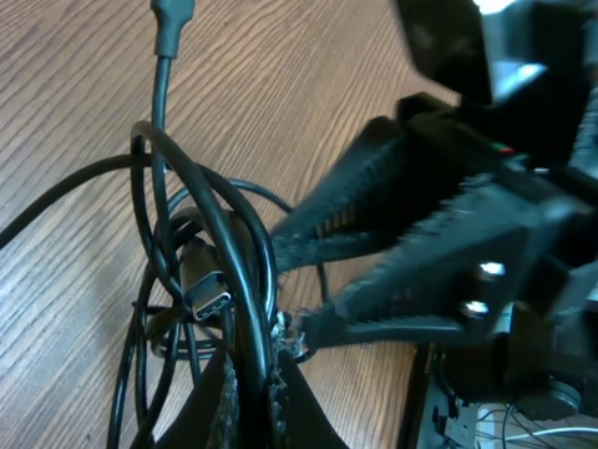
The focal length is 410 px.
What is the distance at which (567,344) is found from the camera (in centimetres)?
31.5

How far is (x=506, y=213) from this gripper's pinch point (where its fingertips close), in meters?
0.089

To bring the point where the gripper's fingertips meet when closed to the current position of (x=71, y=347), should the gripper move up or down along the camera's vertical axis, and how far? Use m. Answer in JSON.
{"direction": "down", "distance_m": 0.052}

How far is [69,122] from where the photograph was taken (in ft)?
1.051

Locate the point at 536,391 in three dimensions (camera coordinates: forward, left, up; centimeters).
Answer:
(31.4, -17.4, -12.3)

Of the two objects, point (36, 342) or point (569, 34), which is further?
point (36, 342)

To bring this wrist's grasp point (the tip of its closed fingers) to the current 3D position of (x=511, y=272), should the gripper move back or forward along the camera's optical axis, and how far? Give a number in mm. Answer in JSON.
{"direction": "forward", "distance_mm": 43}

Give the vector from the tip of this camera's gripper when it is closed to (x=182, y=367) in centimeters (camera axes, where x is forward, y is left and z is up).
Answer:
(21.2, 8.1, -7.7)

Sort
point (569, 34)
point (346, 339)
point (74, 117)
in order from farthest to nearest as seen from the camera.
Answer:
point (74, 117)
point (346, 339)
point (569, 34)

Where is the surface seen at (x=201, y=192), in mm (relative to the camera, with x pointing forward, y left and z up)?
(96, 24, 8)

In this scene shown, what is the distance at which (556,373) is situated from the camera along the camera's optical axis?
305 mm

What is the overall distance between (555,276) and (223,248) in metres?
0.115

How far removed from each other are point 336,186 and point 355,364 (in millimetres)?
280

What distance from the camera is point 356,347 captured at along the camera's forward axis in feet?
1.324

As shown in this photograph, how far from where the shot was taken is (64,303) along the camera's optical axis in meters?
0.275

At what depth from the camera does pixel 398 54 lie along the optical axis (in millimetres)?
632

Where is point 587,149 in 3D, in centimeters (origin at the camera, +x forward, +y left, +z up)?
(15.4, -10.2, 2.7)

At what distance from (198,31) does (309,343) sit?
404 millimetres

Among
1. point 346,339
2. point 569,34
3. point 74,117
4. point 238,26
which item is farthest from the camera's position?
point 238,26

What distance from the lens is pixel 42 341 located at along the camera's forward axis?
260mm

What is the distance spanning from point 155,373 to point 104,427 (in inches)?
1.88

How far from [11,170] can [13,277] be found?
0.271ft

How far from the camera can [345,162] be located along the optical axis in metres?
0.167

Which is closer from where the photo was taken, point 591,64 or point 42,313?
point 591,64

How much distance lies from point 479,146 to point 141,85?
322 millimetres

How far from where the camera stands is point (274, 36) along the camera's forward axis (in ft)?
1.621

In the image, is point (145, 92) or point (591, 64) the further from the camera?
point (145, 92)
